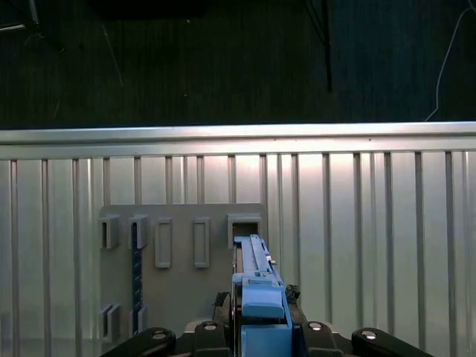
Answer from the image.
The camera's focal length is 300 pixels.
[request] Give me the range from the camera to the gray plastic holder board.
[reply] 35.9 cm.
